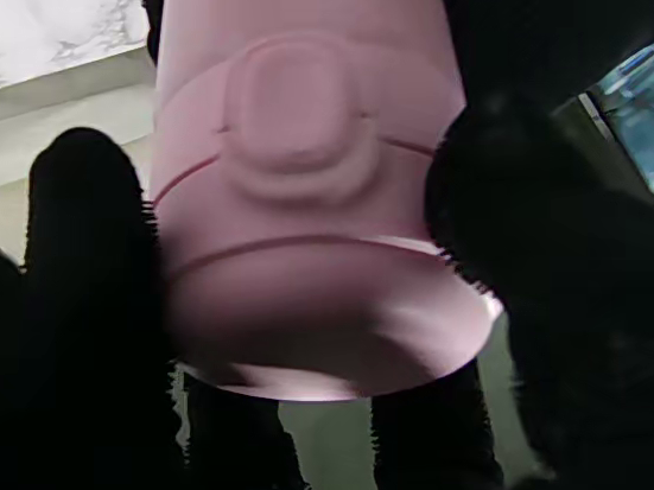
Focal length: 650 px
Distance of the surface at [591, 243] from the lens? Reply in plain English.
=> The estimated depth of the surface at [591, 243] from the camera is 7.2 cm.
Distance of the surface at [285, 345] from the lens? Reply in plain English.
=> The estimated depth of the surface at [285, 345] from the camera is 9.5 cm.
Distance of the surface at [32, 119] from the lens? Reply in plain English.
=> The estimated depth of the surface at [32, 119] from the camera is 59.7 cm.
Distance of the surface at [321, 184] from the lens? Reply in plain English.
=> The estimated depth of the surface at [321, 184] from the camera is 8.7 cm.
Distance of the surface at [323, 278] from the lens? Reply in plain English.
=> The estimated depth of the surface at [323, 278] from the camera is 8.7 cm.
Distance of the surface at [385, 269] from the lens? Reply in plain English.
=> The estimated depth of the surface at [385, 269] from the camera is 8.8 cm.
